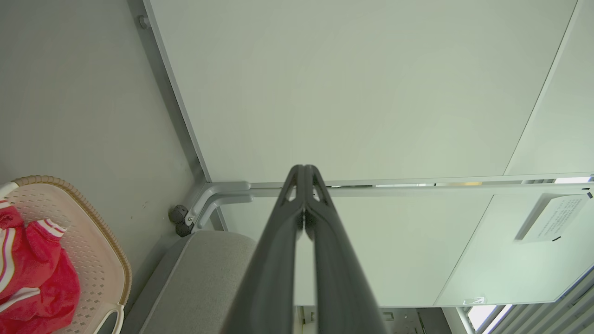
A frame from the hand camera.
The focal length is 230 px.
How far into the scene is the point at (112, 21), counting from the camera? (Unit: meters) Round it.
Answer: 0.55 meters
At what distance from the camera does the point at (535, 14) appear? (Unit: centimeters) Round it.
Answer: 54 centimeters
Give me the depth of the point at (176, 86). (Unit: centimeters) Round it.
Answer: 71 centimeters
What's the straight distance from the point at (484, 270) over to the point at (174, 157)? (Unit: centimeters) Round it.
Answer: 157 centimeters
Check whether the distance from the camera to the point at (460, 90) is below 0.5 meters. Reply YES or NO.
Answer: NO
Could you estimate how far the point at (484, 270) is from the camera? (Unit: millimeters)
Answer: 1147 millimeters
